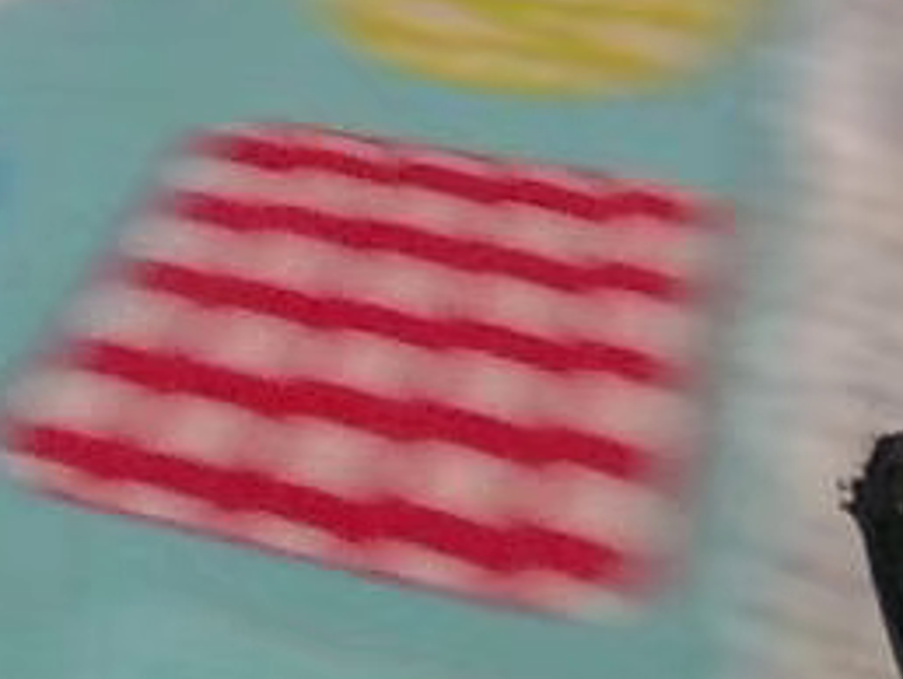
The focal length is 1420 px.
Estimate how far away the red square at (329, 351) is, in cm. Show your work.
Physical size ≈ 13.2 cm
Edge pixels: (73, 309), (698, 413)
Size in the image = √((698 − 73)² + (413 − 309)²) = 634 px
Distance from the camera = focal length × physical size / size in the image = 1420 × 13.2 / 634 = 29.6 cm
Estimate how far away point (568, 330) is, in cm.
30.1
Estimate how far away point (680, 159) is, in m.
0.35
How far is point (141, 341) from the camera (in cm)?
29.9
